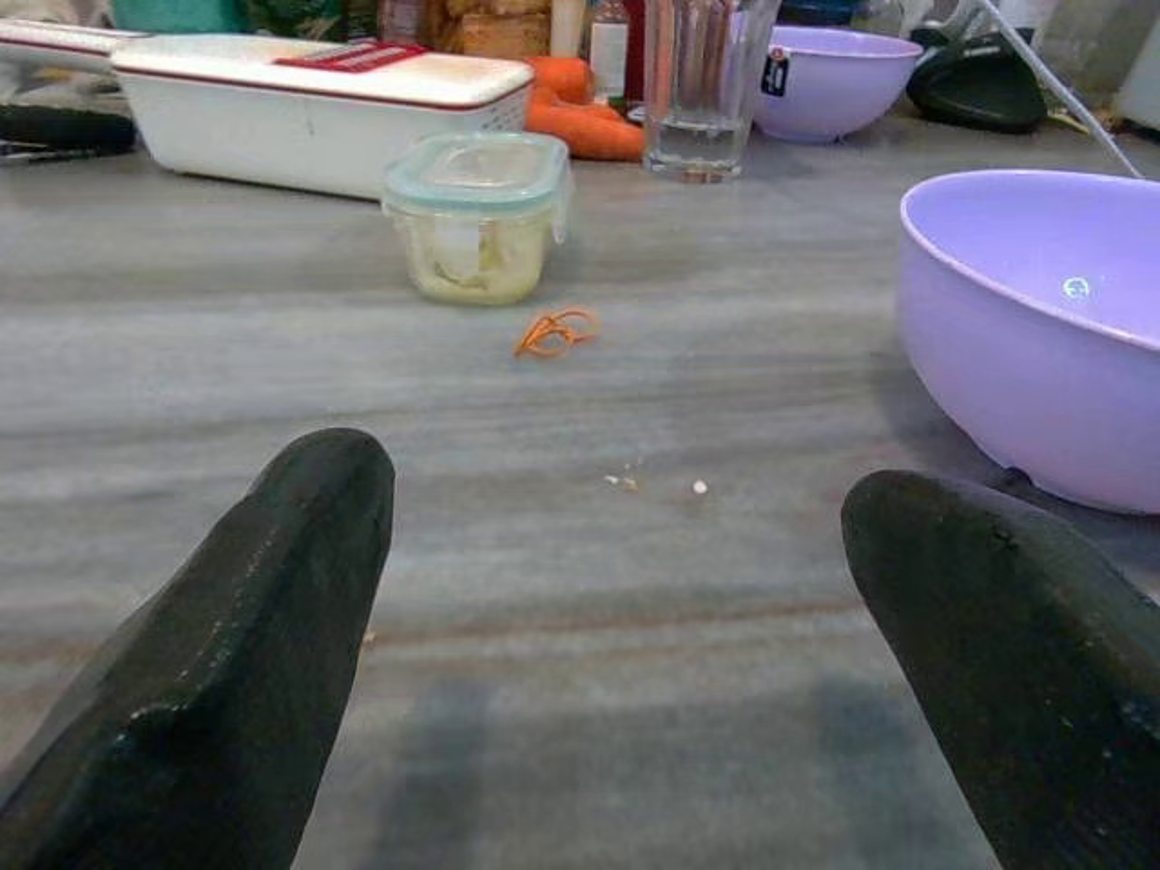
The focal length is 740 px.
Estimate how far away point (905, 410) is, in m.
0.243
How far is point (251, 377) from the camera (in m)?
0.241
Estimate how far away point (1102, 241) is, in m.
0.243
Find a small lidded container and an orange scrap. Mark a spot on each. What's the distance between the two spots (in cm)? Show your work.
Small lidded container: at (481, 214), depth ≈ 26.1 cm
Orange scrap: at (553, 334), depth ≈ 27.5 cm
Gap across the image ≈ 4.8 cm
Depth gap = 27.5 − 26.1 = 1.4 cm
Straight-line distance = √(gap across the image² + depth gap²) = √(4.8² + 1.4²) = 5.0 cm
